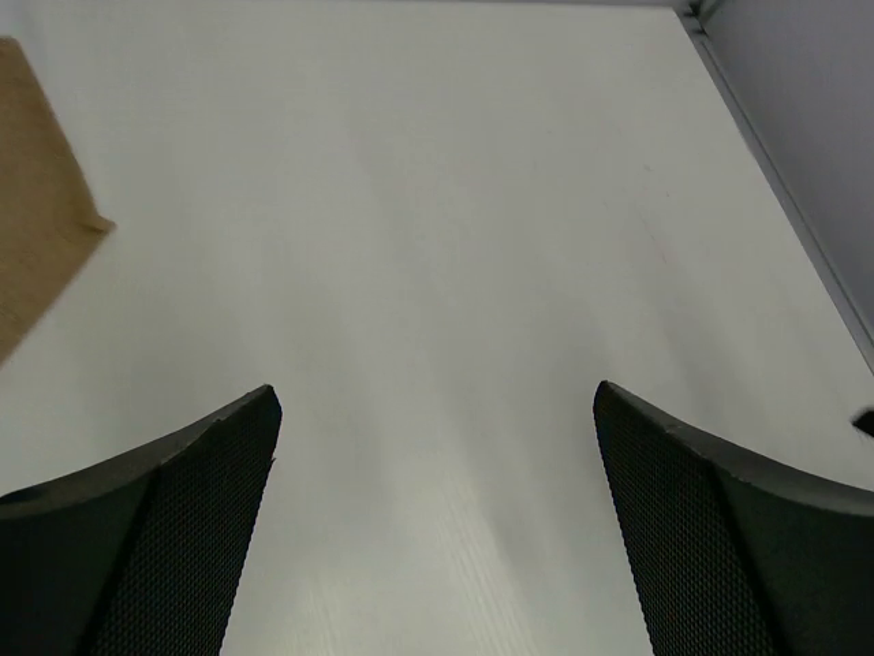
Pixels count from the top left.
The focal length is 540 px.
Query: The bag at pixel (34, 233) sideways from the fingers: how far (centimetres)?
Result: left: 23.7 cm
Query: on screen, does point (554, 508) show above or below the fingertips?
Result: below
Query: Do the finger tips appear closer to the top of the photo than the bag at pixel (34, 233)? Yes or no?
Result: no
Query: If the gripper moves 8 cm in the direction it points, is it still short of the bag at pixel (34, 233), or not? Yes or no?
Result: yes
